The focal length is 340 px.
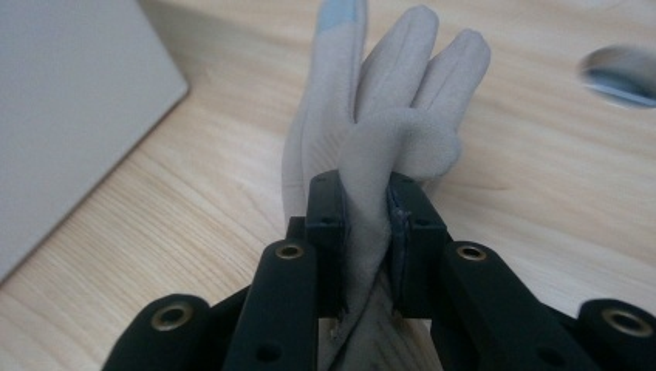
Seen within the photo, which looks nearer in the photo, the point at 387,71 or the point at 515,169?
the point at 387,71

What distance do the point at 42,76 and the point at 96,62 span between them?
2.4 cm

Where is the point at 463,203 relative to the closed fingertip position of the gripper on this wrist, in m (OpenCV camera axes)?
(0.057, 0.002, 0.051)

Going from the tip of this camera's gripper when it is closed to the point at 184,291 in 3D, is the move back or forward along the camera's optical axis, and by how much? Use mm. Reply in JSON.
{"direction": "forward", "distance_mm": 43}

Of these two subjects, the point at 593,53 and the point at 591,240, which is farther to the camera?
the point at 593,53

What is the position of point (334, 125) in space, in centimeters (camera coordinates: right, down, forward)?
(0.2, -1.8, 10.5)

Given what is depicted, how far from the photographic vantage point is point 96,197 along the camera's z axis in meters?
0.185

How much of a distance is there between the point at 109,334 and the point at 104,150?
0.096m

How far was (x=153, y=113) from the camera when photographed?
20.1 centimetres

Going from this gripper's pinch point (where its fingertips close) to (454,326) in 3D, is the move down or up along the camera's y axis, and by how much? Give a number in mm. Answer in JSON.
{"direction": "down", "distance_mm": 20}

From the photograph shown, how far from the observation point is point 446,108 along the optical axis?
114 millimetres

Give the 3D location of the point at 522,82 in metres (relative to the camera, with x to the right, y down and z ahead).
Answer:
(0.115, -0.061, 0.198)

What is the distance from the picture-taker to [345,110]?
0.104m

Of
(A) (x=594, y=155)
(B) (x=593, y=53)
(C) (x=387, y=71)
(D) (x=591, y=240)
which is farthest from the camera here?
(B) (x=593, y=53)

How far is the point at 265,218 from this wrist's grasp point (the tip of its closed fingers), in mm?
71

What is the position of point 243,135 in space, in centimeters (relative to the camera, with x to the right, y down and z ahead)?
(-4.9, -2.9, 19.8)

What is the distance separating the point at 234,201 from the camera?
176 millimetres

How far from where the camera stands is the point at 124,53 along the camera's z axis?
0.172m

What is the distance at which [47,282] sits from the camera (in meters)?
0.163

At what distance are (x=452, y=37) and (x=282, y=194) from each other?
15.6 cm

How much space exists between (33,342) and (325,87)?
0.171 meters

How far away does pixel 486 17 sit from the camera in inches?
9.05

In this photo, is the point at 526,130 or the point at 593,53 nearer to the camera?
the point at 526,130

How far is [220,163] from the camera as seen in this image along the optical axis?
7.45 inches

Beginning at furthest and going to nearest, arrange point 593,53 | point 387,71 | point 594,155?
point 593,53 > point 594,155 > point 387,71

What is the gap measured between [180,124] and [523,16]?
0.238 meters

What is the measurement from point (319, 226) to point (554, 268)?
0.423 feet
